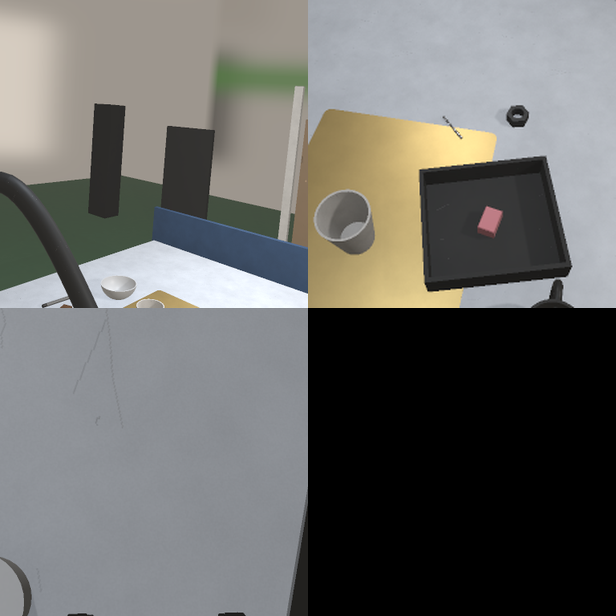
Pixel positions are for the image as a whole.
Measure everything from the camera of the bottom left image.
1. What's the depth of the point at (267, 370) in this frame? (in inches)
Relative to the camera, the point at (267, 370) sits at a depth of 6.3 inches.
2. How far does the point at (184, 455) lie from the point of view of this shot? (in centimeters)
The depth of the point at (184, 455) is 14.8 centimeters.
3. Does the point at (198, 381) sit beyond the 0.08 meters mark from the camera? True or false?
True
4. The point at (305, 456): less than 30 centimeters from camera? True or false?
True
